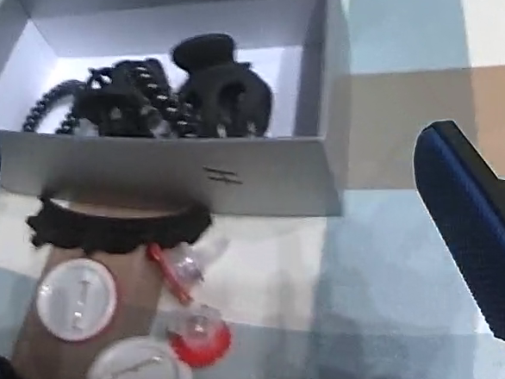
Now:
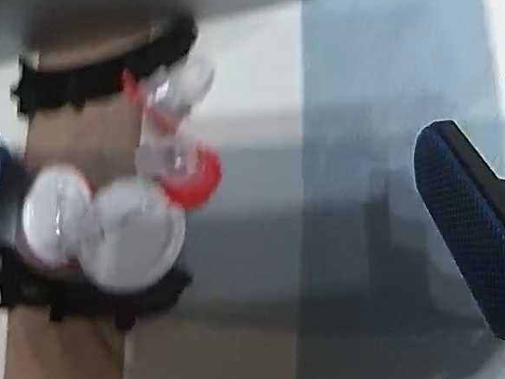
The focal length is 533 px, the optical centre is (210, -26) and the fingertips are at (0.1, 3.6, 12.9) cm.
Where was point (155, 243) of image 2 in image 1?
out of view
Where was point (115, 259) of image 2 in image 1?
out of view
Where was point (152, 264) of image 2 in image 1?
out of view
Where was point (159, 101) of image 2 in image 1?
[181, 272]
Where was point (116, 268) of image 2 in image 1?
out of view
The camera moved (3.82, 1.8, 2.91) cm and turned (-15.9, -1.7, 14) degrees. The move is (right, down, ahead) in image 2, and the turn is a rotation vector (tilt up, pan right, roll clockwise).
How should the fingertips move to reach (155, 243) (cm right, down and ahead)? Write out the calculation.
Match in image 1: out of view, so can't triangulate
Depth by eye ~ 16.3 cm
Right of the camera ~ -1.9 cm
Down from the camera ~ 9.1 cm
From the fingertips = (right, down, depth) - fingertips = (-1.9, 9.1, 16.3) - (0.1, 3.6, 12.9) = (-2.0, 5.5, 3.4) cm
Between the fingers? no
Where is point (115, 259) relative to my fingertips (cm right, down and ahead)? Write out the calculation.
Match in image 1: out of view, so can't triangulate
Depth by eye ~ 16.3 cm
Right of the camera ~ -3.3 cm
Down from the camera ~ 9.9 cm
From the fingertips = (right, down, depth) - fingertips = (-3.3, 9.9, 16.3) - (0.1, 3.6, 12.9) = (-3.4, 6.3, 3.4) cm
Between the fingers? no
